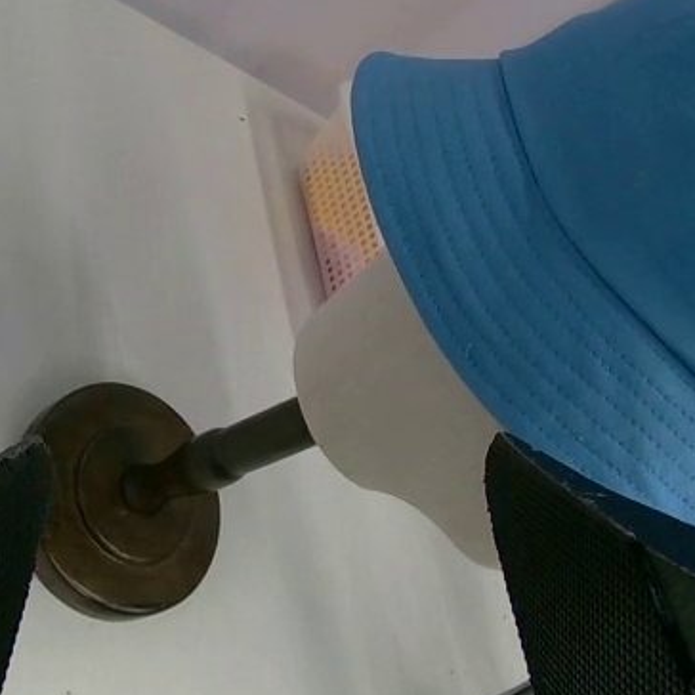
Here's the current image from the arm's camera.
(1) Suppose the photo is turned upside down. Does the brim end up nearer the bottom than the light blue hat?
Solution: no
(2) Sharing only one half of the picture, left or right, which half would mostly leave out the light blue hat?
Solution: left
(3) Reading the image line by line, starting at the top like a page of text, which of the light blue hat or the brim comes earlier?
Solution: the light blue hat
